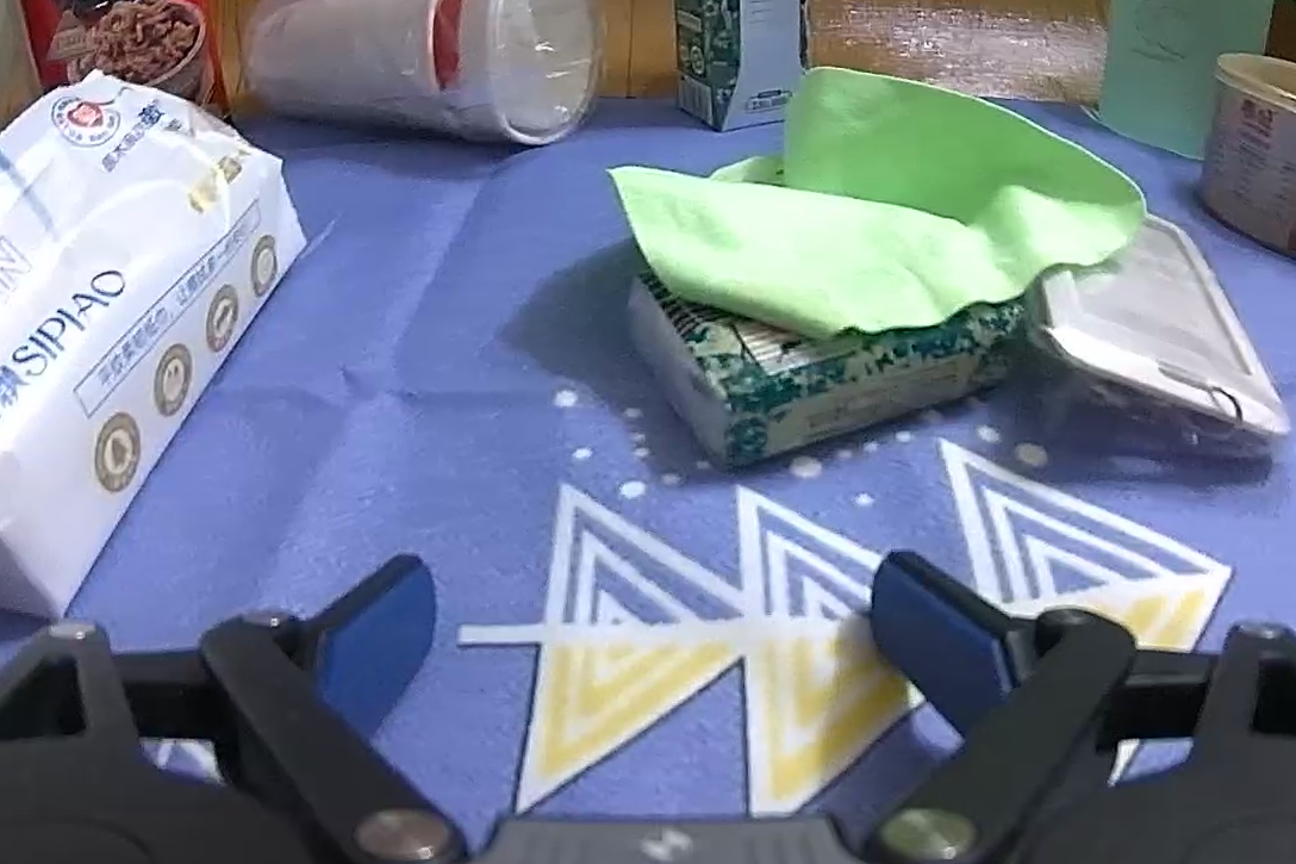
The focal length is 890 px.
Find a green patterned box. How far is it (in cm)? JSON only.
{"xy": [821, 378], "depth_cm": 17.8}
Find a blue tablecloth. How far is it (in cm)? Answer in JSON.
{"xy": [405, 329], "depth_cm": 23.3}
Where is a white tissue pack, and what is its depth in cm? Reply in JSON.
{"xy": [37, 318], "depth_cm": 15.5}
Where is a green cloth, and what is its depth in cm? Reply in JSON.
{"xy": [880, 222], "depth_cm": 21.2}
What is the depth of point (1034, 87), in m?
0.39
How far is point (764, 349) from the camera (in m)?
0.18
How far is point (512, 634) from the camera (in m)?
0.15
